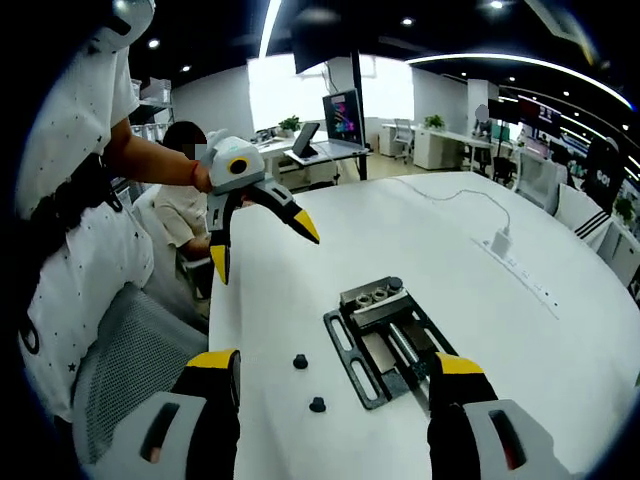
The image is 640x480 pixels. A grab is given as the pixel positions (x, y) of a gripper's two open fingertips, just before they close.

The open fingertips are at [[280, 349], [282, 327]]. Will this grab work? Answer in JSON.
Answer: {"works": false, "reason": "misses"}

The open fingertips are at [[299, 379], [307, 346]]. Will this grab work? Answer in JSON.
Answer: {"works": true}

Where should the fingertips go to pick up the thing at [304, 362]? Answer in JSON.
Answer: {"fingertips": [[285, 368], [314, 356]]}

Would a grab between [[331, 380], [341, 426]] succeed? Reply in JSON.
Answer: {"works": false, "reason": "misses"}

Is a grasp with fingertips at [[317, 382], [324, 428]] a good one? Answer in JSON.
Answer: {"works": true}

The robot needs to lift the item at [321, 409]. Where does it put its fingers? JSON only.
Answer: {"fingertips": [[301, 413], [332, 397]]}

